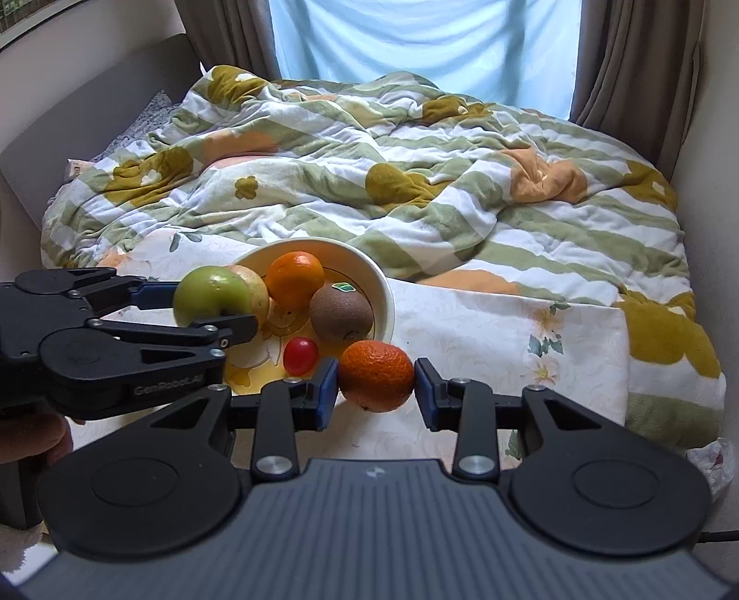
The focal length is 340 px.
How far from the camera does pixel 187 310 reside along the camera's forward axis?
0.611 feet

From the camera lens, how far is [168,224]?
74.4 cm

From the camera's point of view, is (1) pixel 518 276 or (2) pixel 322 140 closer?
(1) pixel 518 276

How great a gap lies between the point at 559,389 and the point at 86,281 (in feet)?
1.177

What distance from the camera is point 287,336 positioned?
313 mm

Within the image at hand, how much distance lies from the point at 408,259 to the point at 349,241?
10.9cm

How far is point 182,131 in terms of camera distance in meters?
0.943

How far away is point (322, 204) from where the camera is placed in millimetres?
723

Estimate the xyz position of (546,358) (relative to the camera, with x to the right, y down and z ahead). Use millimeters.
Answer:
(155, 68, 278)

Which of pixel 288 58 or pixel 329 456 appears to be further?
pixel 288 58

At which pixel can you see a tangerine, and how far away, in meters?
(375,375), 0.122 meters

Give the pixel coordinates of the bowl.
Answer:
[386,296]

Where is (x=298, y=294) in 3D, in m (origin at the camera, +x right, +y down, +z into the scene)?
(-0.068, 0.009, 0.308)

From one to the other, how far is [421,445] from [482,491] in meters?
0.216

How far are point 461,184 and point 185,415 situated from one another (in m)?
0.647

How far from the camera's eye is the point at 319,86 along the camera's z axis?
1.165 meters

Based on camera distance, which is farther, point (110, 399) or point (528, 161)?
point (528, 161)

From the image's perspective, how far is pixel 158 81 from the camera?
1105 mm

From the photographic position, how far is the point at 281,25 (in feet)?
3.849

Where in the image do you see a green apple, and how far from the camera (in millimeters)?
[210, 293], 190 millimeters
